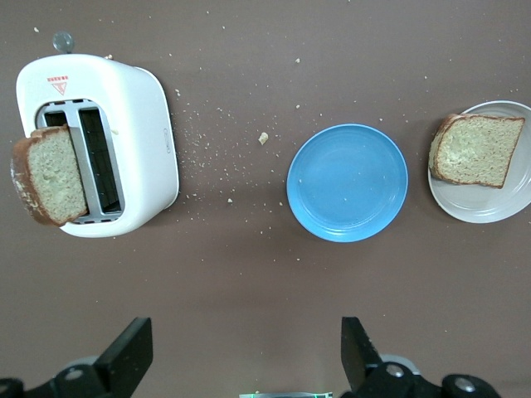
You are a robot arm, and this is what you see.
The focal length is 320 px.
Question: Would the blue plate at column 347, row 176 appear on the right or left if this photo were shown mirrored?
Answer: Left

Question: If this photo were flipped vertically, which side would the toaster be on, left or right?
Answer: Left

